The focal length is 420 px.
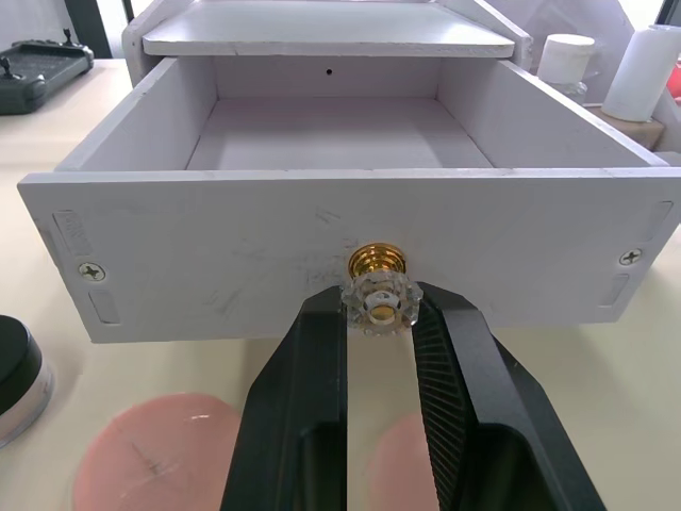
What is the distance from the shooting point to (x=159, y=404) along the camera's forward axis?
0.529 ft

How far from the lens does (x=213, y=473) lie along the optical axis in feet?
0.454

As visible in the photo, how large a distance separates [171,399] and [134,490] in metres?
0.034

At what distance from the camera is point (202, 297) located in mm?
102

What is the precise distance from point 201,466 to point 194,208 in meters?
0.099

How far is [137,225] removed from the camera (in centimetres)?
8.8

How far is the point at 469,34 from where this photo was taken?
0.180 meters

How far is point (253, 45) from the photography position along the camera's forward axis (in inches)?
6.19

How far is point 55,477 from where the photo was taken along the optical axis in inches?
5.62

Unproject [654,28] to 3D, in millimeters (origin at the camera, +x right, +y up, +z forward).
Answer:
(158, 114, 208)

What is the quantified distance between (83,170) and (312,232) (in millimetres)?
52

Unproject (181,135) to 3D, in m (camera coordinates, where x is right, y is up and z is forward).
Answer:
(-0.061, 0.046, 0.162)

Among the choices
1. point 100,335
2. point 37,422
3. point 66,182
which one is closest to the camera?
point 66,182

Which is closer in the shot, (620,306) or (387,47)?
(620,306)

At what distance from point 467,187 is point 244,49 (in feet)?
0.375

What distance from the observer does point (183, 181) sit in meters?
0.082

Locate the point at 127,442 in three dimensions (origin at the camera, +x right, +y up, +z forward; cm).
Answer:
(-7.7, -6.8, 15.0)

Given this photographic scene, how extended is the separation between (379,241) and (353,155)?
97mm

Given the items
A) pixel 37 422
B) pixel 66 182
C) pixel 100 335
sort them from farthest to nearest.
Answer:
1. pixel 37 422
2. pixel 100 335
3. pixel 66 182

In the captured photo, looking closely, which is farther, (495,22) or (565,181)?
(495,22)

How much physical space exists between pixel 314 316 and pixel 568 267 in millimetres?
67

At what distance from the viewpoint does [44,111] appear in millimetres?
440
